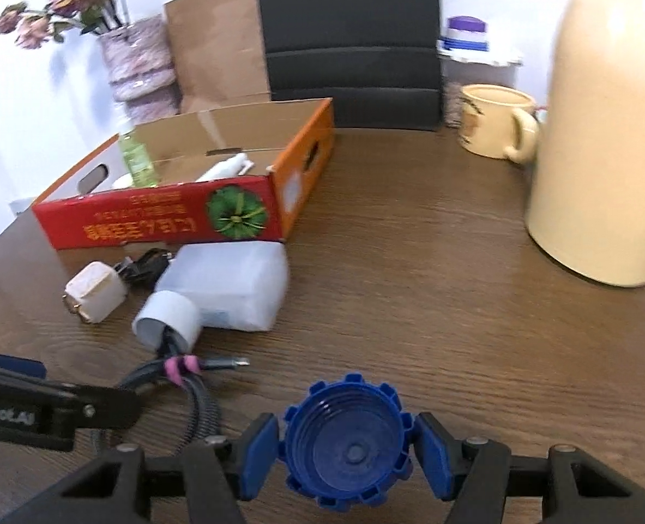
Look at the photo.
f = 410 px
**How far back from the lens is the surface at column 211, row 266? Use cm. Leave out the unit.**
28.7

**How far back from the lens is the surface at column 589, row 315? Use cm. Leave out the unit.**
25.6

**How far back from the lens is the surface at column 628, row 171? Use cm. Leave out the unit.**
22.3

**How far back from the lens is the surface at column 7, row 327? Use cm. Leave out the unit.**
33.8

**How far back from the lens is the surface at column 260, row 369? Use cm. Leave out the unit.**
25.8

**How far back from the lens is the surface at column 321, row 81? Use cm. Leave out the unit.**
56.3

